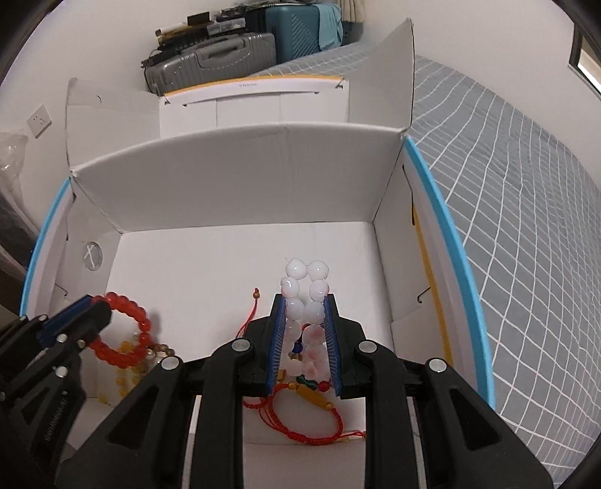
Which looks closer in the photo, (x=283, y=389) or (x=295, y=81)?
(x=283, y=389)

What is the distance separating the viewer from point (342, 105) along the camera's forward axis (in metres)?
0.34

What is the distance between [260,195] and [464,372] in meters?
0.21

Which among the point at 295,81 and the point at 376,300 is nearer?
the point at 376,300

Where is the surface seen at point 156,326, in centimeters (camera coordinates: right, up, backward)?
(-15.2, -8.2, -18.9)

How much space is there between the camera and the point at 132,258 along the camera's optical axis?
22.5 centimetres

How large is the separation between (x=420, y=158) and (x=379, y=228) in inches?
4.06

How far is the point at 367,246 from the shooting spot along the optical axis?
239mm

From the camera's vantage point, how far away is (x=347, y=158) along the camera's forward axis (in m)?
0.18

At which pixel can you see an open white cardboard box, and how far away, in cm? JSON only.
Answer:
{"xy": [233, 179], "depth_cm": 19.3}

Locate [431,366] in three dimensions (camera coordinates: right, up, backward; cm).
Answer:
(4.2, -4.0, -6.1)

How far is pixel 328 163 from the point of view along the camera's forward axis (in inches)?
7.21

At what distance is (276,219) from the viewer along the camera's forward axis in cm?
24.5

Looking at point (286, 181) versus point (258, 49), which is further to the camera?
point (258, 49)

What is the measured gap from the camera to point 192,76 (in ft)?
1.61

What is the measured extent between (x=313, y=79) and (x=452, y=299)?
38.4cm

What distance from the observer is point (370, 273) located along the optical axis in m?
0.22

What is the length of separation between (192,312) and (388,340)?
7.38 inches

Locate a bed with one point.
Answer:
[507,195]
